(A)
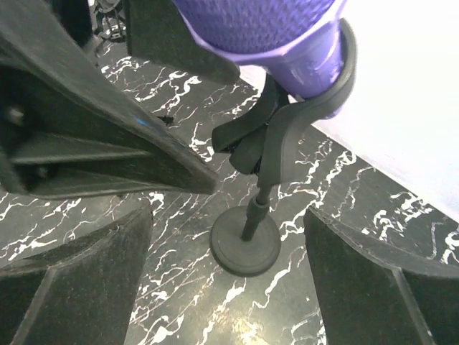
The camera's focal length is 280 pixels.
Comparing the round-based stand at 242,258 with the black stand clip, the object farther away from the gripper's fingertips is the round-based stand.
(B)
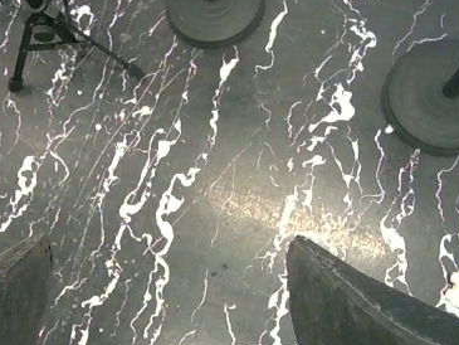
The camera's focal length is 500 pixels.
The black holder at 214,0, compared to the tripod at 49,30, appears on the right side in the image.
